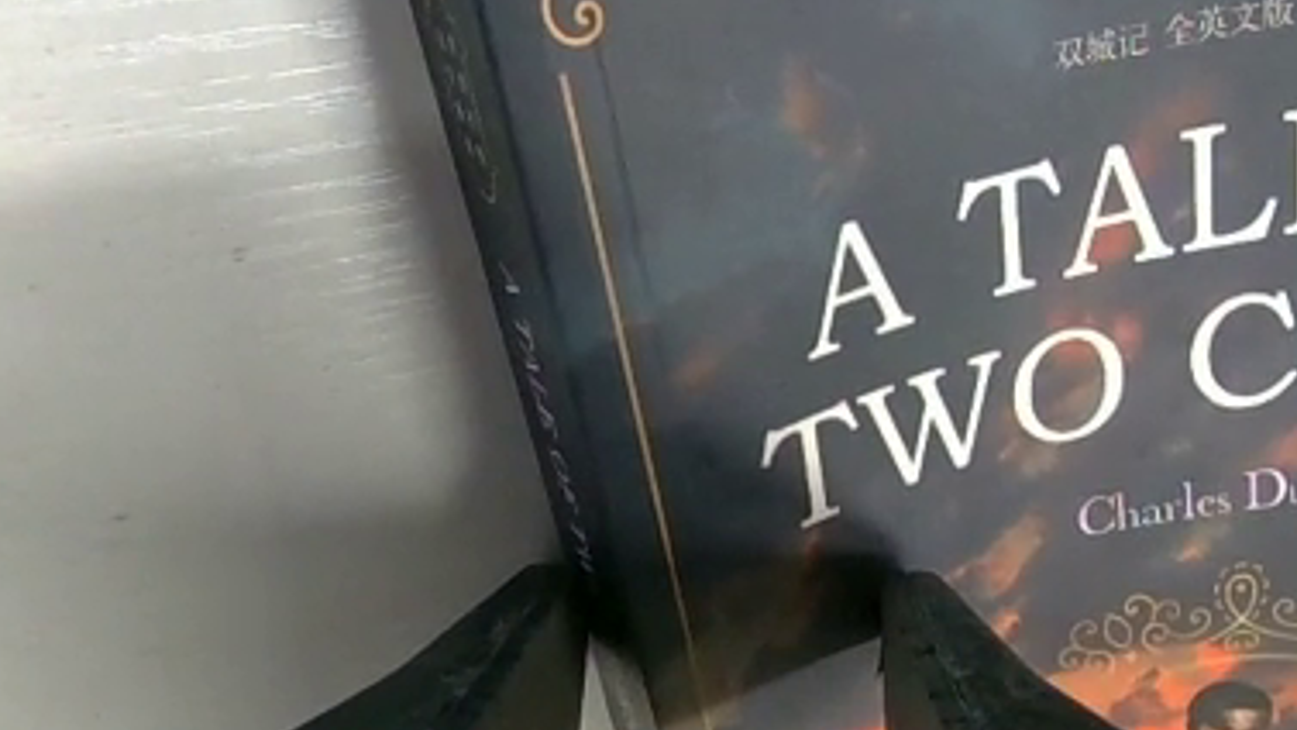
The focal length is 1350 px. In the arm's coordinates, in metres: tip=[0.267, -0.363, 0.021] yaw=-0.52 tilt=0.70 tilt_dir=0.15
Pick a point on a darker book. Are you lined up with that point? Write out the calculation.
Darker book: at (1171, 132)
Going straight down, the gripper lands at: (727, 589)
Error right in the image ≈ 0.033 m
Error up in the image ≈ 0.051 m
Image right, in the arm's axes = (cos(yaw), sin(yaw)) = (cos(-0.52), sin(-0.52)) = (0.868, -0.497)
Image up, in the arm's axes = (-sin(yaw), cos(yaw)) = (0.497, 0.868)
Move = error right * image right + error up * image up = 0.033 * (0.868, -0.497) + 0.051 * (0.497, 0.868) = (0.054, 0.028) m
New position = tip + move = (0.267, -0.363) + (0.054, 0.028) = (0.321, -0.335) m
Length of the move = sqrt(0.054^2 + 0.028^2) = 0.061 m
Lined up (within 0.02 m)? 0.061 >= 0.02, so no
